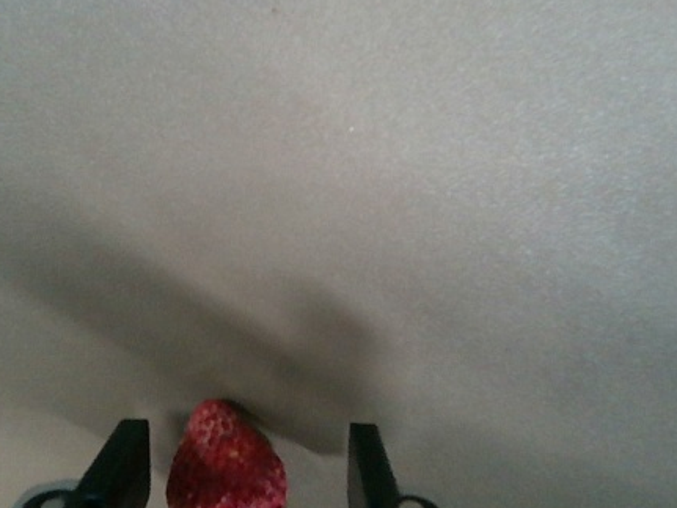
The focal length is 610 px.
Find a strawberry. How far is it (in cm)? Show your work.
Location: (226, 486)
Endpoints: (168, 478), (285, 478)
Size in pixels = 285 - 168 = 117 px
Real size: about 2.9 cm
Distance from the camera = focal length * real size / size in pixels = 610 * 2.9 / 117 = 15.1 cm
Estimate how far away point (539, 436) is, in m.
0.160
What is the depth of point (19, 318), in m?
0.160
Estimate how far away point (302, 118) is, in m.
0.141
